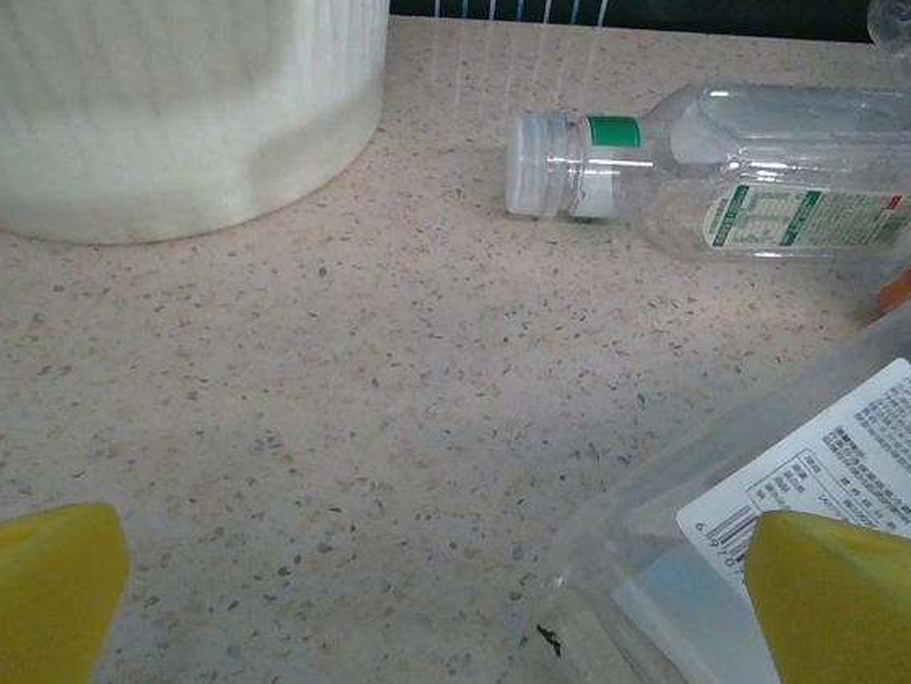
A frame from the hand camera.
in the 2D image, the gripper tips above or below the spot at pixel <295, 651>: above
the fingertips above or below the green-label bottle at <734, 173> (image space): below
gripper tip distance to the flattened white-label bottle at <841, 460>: 10 centimetres
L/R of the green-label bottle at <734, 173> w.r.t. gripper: right
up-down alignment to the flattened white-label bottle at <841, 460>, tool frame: down: 2 centimetres
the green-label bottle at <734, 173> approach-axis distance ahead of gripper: 16 centimetres
